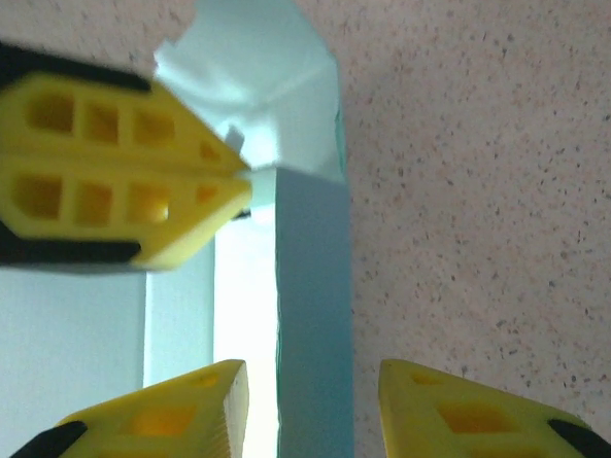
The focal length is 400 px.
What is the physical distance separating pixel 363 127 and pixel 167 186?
0.150 m

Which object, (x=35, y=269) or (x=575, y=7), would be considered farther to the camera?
(x=575, y=7)

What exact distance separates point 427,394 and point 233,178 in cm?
7.2

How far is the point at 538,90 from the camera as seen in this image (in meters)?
0.232

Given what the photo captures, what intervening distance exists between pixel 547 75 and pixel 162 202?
0.771 ft

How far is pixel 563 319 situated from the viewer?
217mm

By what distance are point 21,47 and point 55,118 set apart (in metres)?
0.017

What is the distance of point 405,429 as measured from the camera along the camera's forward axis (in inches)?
2.74

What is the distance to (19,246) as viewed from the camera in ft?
0.286

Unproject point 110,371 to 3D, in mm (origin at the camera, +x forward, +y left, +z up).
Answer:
(211, 103, -75)

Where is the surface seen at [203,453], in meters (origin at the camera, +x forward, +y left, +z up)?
(0.060, 0.015, -0.034)

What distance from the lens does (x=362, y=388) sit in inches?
8.33

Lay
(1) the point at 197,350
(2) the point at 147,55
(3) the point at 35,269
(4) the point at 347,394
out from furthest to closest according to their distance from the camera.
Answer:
(2) the point at 147,55, (1) the point at 197,350, (4) the point at 347,394, (3) the point at 35,269

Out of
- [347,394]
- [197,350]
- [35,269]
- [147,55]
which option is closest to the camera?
[35,269]

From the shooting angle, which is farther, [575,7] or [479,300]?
[575,7]

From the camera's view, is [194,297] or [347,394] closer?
[347,394]

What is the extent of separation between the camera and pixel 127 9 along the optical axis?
0.236m

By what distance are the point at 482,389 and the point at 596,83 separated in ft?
0.787

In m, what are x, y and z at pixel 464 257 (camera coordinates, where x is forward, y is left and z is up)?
(0.220, -0.087, -0.016)

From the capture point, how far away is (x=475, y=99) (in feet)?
0.758

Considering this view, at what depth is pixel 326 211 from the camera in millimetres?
116

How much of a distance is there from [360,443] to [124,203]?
0.580ft

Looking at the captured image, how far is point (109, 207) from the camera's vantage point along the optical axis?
99 mm
